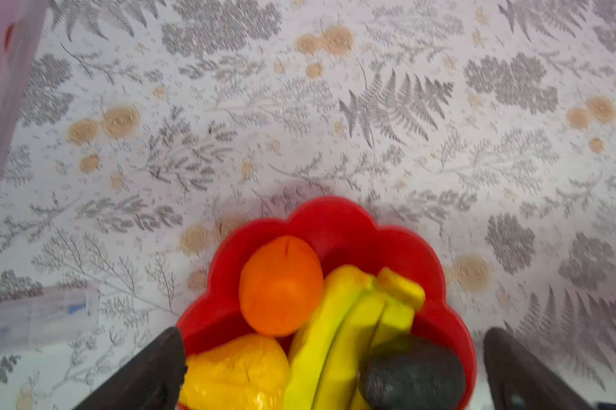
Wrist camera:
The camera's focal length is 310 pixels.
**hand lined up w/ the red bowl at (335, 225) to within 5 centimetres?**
No.

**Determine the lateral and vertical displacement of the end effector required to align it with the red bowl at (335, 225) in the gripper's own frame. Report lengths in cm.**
Left 0.1 centimetres and down 9.9 centimetres.

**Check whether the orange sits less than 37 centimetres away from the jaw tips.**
Yes.

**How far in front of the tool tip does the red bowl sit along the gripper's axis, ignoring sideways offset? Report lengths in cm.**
18.6 centimetres.

